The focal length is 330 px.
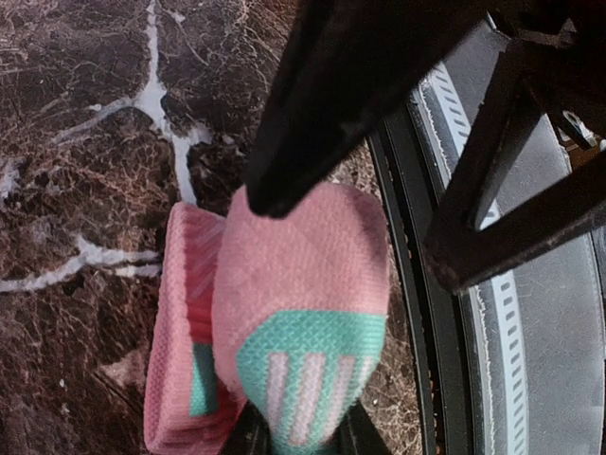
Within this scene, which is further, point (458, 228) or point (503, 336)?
point (503, 336)

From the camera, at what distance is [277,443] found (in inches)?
2.58

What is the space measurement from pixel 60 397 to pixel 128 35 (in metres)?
0.15

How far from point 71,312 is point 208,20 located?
152 mm

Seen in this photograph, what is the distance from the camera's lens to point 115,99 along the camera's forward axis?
0.11 metres

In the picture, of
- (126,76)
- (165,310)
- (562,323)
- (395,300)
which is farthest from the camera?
(562,323)

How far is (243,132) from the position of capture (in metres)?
0.14

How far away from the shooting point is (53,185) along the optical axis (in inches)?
3.66

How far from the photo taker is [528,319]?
209 millimetres

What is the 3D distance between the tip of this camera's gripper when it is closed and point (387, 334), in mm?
67

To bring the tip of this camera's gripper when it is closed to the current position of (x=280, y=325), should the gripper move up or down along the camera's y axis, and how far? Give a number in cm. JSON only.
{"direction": "up", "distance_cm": 3.0}

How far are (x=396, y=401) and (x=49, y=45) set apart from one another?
0.759ft

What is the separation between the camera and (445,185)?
0.20 meters

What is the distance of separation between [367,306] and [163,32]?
15.0cm

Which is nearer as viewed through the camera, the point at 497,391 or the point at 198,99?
the point at 198,99

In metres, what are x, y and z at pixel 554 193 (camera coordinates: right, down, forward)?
(0.052, -0.007, 0.051)

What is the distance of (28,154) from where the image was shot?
0.09 meters

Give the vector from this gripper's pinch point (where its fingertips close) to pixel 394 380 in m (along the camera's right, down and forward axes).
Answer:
(0.045, 0.020, 0.047)

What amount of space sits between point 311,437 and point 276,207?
5.4 cm

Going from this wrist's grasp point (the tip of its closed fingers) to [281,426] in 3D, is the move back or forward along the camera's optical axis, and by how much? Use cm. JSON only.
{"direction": "back", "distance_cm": 2.5}

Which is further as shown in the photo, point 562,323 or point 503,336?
point 562,323

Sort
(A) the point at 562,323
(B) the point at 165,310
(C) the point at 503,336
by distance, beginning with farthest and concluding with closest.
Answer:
(A) the point at 562,323, (C) the point at 503,336, (B) the point at 165,310

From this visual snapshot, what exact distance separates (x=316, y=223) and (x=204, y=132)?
0.07 m

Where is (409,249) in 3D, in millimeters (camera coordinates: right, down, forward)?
(60, 11, 164)

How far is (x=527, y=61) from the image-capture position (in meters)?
0.06

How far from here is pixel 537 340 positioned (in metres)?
0.21

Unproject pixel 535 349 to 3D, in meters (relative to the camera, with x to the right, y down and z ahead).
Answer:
(0.201, 0.101, 0.208)
